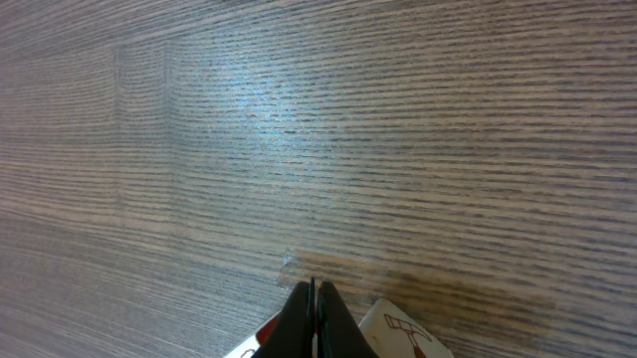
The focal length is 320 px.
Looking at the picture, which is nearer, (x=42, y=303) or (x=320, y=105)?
(x=320, y=105)

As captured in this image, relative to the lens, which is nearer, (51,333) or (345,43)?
(345,43)

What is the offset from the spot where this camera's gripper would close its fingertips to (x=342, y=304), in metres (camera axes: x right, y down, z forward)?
(0.007, -0.005, -0.018)

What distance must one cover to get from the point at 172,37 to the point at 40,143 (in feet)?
0.407

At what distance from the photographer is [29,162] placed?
0.205 metres

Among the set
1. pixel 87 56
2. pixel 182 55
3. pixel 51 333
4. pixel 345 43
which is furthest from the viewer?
pixel 51 333

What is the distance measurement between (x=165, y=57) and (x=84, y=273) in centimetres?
13.6

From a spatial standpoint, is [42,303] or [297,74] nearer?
[297,74]

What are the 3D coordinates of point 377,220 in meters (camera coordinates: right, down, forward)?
(0.022, 0.015, 0.114)

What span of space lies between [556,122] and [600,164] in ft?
0.051

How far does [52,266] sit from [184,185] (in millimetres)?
127

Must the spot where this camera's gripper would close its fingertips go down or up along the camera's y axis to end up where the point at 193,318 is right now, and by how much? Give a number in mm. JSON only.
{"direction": "down", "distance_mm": 32}

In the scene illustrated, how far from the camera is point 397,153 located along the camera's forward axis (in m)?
0.110

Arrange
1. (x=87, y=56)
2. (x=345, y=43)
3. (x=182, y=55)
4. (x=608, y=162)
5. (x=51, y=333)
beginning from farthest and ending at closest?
(x=51, y=333) → (x=87, y=56) → (x=182, y=55) → (x=345, y=43) → (x=608, y=162)

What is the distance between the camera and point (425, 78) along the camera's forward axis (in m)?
0.105

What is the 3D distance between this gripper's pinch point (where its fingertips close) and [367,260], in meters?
0.029

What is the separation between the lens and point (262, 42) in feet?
0.424

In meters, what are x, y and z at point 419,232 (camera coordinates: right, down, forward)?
(0.035, 0.018, 0.108)

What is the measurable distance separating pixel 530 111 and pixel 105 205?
0.199 meters

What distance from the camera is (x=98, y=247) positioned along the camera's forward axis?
180 millimetres

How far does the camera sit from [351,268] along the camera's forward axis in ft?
0.390

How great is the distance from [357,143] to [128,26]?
0.440 feet

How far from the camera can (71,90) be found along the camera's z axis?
0.599 ft

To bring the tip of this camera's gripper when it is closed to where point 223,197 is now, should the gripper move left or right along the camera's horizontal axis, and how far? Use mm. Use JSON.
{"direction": "left", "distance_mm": 40}

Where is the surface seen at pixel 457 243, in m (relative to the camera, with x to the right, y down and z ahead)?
(0.046, 0.021, 0.104)

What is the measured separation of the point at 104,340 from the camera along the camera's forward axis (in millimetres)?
183

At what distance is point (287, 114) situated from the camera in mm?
126
